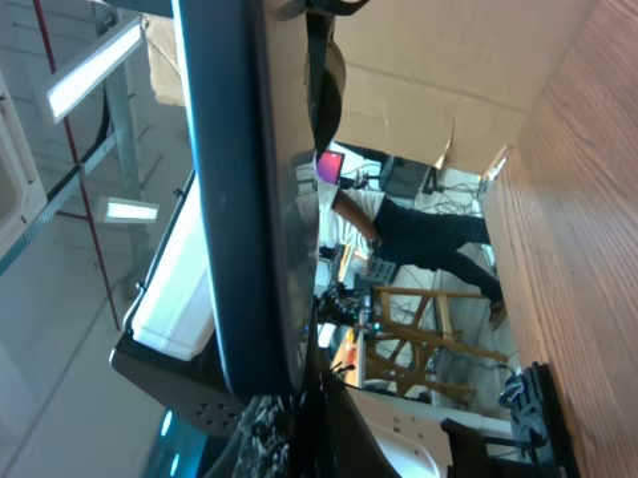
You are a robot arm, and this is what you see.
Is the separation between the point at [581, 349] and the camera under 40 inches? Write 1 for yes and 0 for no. 1
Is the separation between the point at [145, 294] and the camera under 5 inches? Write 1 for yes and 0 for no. 0
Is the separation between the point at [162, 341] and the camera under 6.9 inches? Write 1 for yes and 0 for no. 0
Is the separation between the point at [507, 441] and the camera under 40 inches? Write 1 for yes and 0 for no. 1
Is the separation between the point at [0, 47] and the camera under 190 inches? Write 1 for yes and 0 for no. 1
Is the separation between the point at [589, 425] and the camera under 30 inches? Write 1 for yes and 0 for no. 1
